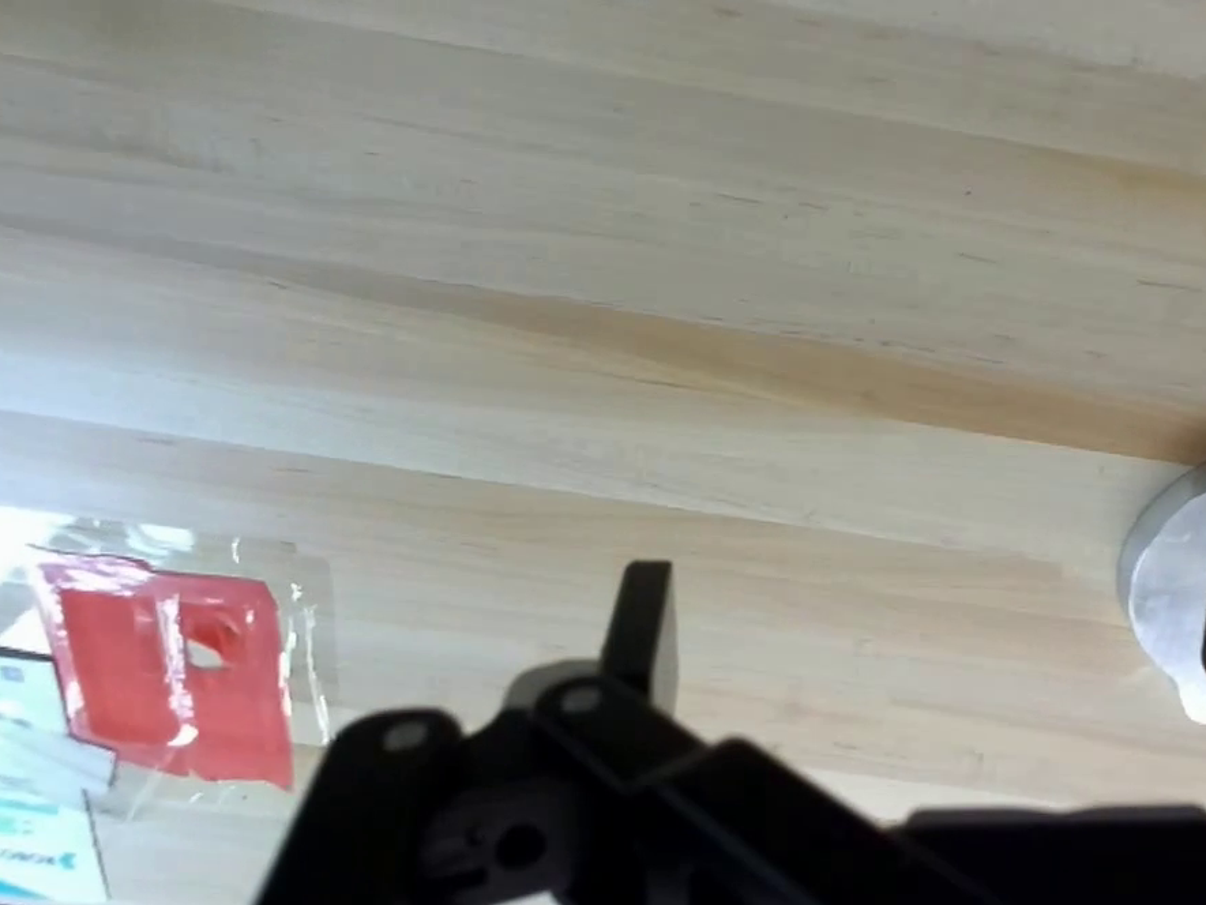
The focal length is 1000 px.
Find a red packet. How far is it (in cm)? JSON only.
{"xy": [165, 642], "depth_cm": 55.4}
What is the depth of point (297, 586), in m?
0.532
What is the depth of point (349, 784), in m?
0.102
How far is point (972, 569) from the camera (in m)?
0.510
